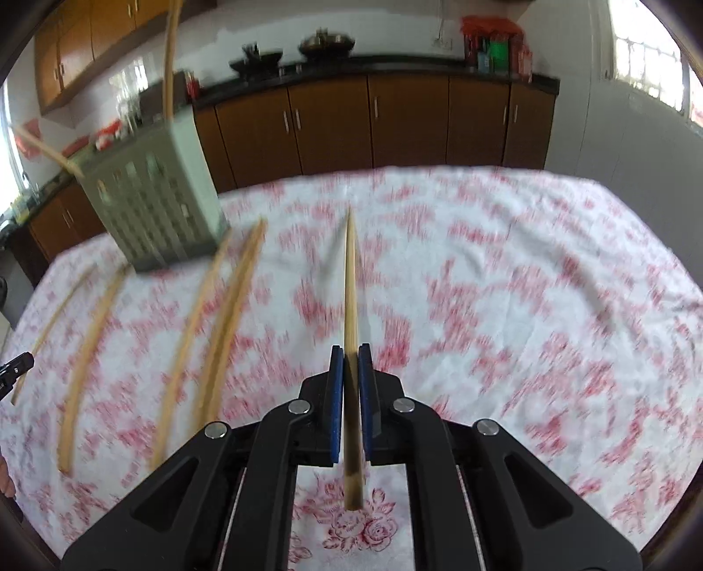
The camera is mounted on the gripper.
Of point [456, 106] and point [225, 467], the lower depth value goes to point [225, 467].
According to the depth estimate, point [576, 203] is twenty-nine centimetres from the camera.
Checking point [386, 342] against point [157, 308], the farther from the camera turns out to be point [157, 308].
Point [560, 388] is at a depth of thirteen centimetres.
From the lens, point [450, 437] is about six centimetres away.
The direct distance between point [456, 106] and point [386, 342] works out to one hundred forty-three centimetres.
